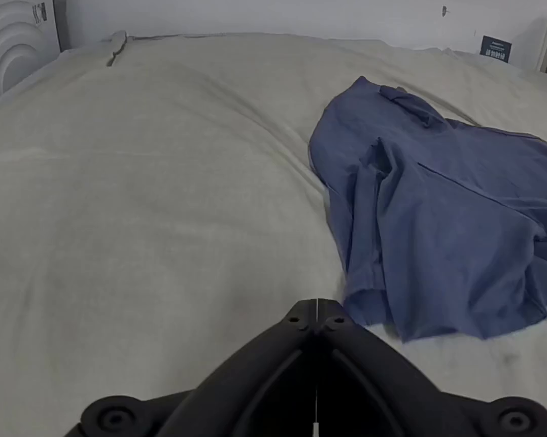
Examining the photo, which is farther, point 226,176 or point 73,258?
point 226,176

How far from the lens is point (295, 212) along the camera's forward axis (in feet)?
0.834

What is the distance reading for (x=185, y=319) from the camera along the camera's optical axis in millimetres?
188

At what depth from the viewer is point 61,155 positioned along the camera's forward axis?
314mm

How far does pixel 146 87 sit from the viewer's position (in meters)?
0.449

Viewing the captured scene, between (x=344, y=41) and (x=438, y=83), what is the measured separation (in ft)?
1.370

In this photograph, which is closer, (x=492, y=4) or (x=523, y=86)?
(x=523, y=86)

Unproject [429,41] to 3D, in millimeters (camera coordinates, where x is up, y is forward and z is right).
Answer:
(699, 887, 615)

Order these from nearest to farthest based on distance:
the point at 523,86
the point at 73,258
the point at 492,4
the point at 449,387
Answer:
the point at 449,387 → the point at 73,258 → the point at 523,86 → the point at 492,4

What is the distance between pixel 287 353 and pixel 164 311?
13.6 cm

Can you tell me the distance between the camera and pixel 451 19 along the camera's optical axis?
31.75 inches

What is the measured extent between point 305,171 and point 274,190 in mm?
42

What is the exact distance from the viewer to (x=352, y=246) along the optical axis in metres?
0.223

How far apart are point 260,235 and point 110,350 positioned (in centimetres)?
14.5

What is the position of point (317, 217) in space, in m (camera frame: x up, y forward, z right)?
(0.001, 0.250, 0.038)

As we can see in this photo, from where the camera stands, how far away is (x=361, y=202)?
0.815 ft

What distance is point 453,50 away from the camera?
0.894m

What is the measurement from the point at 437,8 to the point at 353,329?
4.087ft

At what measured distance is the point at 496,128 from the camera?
0.375 meters

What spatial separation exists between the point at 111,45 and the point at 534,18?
1742mm

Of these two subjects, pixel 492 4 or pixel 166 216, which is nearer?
pixel 166 216

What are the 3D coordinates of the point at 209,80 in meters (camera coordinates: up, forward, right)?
(0.238, 0.465, -0.118)

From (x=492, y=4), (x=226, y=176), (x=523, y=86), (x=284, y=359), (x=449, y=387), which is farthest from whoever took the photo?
(x=492, y=4)
